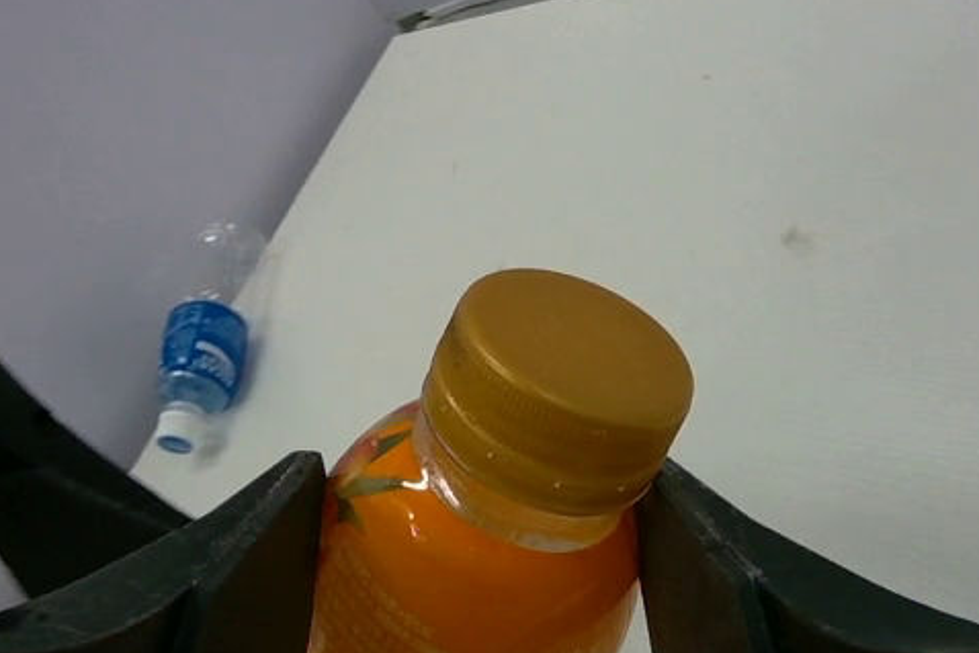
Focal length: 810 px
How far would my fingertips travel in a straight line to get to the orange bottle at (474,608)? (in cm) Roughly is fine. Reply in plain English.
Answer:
Roughly 3 cm.
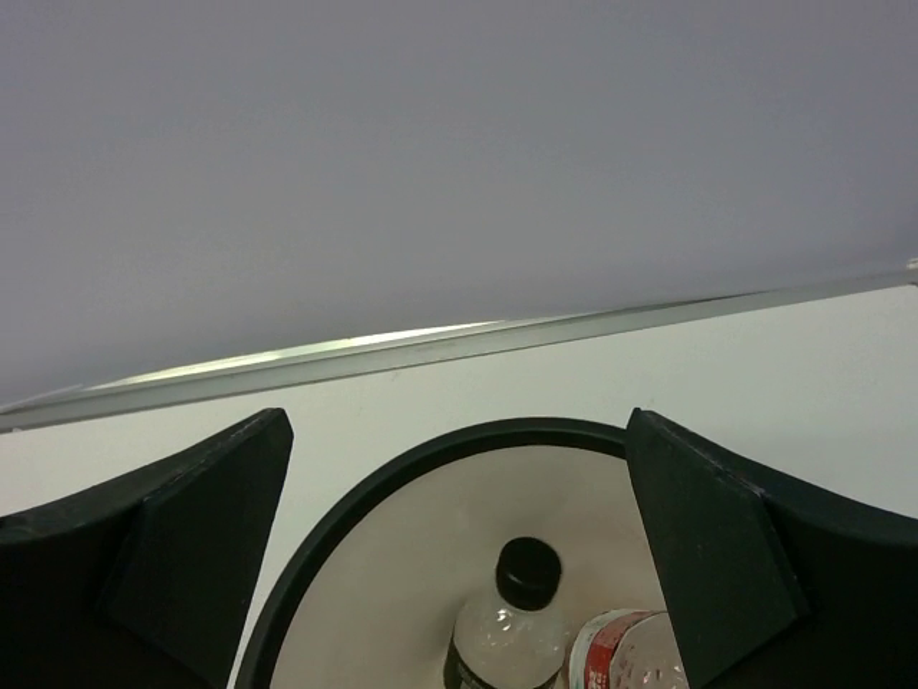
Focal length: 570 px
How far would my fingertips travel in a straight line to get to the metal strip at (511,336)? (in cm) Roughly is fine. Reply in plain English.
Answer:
Roughly 44 cm.
